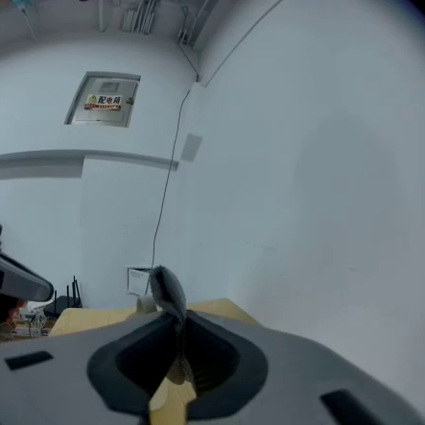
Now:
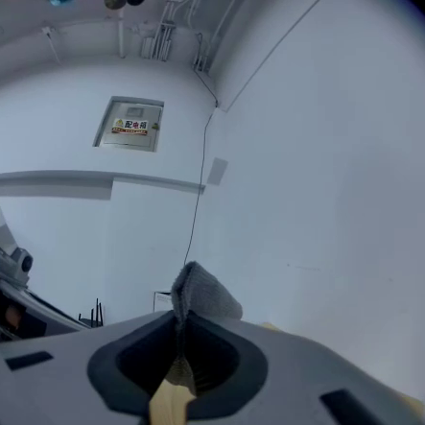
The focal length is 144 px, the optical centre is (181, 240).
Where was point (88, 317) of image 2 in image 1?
[64, 293]
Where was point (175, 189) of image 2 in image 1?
[147, 165]
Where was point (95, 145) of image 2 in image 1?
[67, 122]
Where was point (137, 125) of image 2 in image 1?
[111, 100]
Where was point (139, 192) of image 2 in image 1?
[110, 169]
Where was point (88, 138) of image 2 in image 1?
[60, 116]
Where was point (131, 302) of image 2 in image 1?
[105, 278]
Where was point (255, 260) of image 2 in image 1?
[217, 237]
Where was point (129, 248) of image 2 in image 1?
[100, 226]
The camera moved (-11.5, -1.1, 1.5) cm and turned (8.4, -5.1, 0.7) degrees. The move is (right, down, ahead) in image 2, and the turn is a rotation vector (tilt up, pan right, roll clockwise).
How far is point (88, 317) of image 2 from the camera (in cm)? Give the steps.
In image 1: (64, 293)
Lens distortion: too large to triangulate
Depth ≈ 93.4 cm
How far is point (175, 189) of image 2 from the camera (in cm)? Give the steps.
In image 1: (147, 165)
Lens distortion: too large to triangulate
Depth ≈ 101.3 cm
